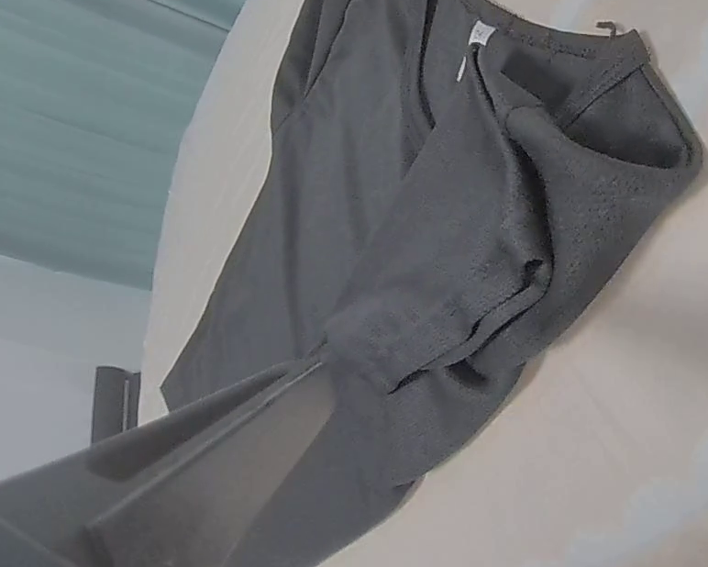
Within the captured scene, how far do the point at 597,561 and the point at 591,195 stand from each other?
0.363 feet

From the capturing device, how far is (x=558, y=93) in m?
0.14

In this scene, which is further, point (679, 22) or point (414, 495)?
point (414, 495)

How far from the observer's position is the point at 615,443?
12.3 cm

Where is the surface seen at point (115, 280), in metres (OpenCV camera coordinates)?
(-1.332, 0.040, 2.757)

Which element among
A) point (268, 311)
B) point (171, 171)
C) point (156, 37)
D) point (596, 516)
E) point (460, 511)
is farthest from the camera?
point (171, 171)

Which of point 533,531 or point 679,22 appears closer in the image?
point 679,22

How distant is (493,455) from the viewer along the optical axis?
16.5 centimetres

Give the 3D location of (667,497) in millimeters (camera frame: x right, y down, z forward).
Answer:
(76, 64, 111)

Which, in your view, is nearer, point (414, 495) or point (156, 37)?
point (414, 495)

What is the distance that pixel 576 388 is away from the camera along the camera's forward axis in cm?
13.5

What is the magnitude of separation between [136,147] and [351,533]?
2189 millimetres

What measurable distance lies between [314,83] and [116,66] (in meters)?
1.78

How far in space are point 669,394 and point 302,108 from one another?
1.214 ft

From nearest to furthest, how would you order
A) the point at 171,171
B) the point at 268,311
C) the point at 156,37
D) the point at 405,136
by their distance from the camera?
1. the point at 405,136
2. the point at 268,311
3. the point at 156,37
4. the point at 171,171

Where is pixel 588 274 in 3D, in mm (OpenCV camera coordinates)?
(65, 0, 127)

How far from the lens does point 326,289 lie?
30.5 centimetres

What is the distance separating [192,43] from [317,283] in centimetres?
176.3

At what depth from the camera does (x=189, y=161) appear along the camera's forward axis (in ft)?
4.11

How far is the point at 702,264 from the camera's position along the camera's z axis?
10.1 centimetres

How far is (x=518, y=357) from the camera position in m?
0.15

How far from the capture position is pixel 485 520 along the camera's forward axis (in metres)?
0.17

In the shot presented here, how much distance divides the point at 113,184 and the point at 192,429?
2467 mm
